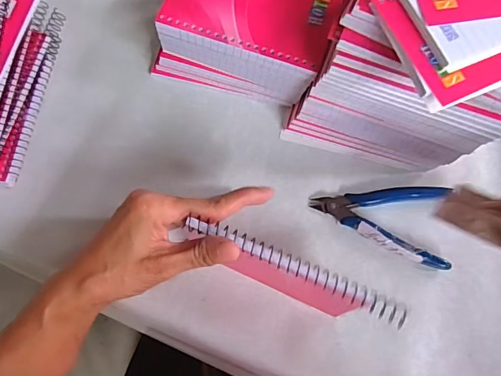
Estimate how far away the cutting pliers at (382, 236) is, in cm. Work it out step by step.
Edge pixels: (310, 199), (444, 198)
Physical span across the view ≈ 11.2 cm
Span in pixels = sqrt((444 - 310)^2 + (199 - 198)^2) = 134 px
Focal length ≈ 420 px
Distance = focal length * physical span / span in pixels = 420 * 11.2 / 134 = 35.1 cm
